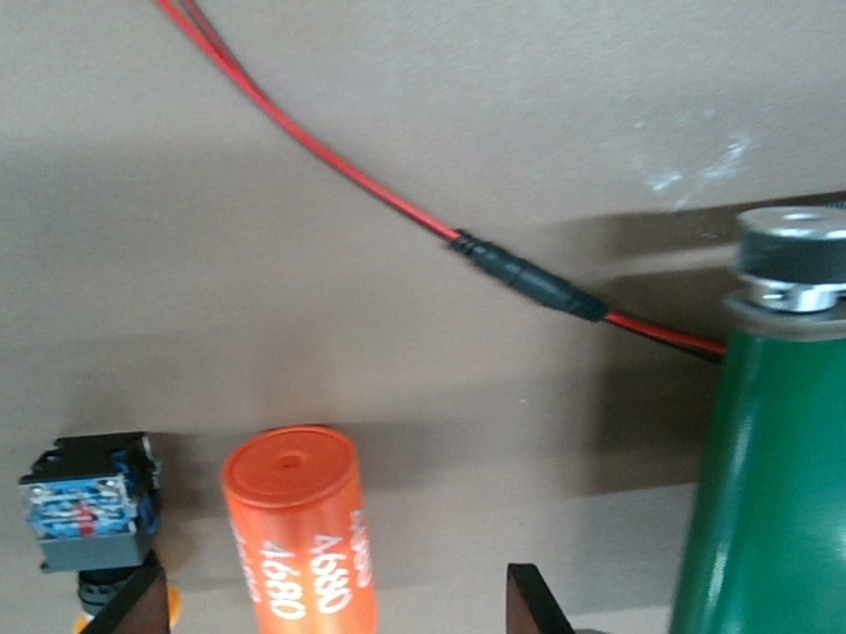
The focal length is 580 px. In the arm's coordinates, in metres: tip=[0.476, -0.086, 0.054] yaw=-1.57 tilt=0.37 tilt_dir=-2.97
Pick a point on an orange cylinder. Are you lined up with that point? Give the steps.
Orange cylinder: pixel (291, 482)
Spot straight below the gripper: (339, 519)
Offset right in the image ≈ -0.015 m
Offset up in the image ≈ 0.010 m
Image right, in the arm's axes = (cos(yaw), sin(yaw)) = (cos(-1.57), sin(-1.57)) = (0.001, -1.000)
Image up, in the arm's axes = (-sin(yaw), cos(yaw)) = (1.000, 0.001)
Move = offset right × image right + offset up × image up = -0.015 × (0.001, -1.000) + 0.010 × (1.000, 0.001) = (0.010, 0.015) m
Target = tip + move = (0.476, -0.086) + (0.010, 0.015) = (0.486, -0.071) m
Distance to move = √(0.010² + 0.015²) = 0.018 m
Lined up (within 0.02 m)? 0.018 < 0.02, so yes
